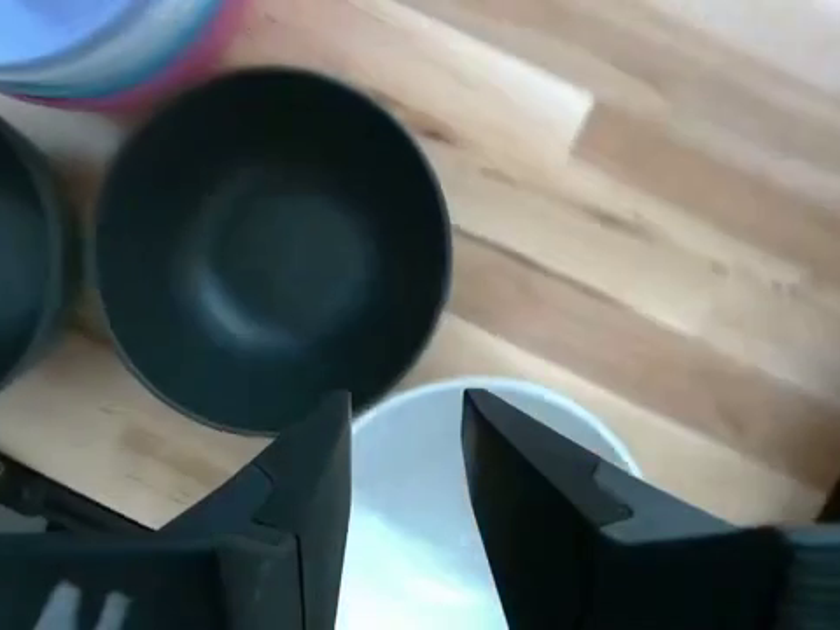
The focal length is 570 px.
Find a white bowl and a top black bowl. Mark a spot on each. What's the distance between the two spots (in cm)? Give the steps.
White bowl: at (415, 585), depth ≈ 31.3 cm
Top black bowl: at (272, 252), depth ≈ 30.0 cm
Offset in the image plane ≈ 19.8 cm
Depth offset = 31.3 − 30.0 = 1.3 cm
Straight-line distance = √(offset in the image plane² + depth offset²) = √(19.8² + 1.3²) = 19.8 cm
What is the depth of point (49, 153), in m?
0.31
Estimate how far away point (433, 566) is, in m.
0.31
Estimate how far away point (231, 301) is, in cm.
30.2
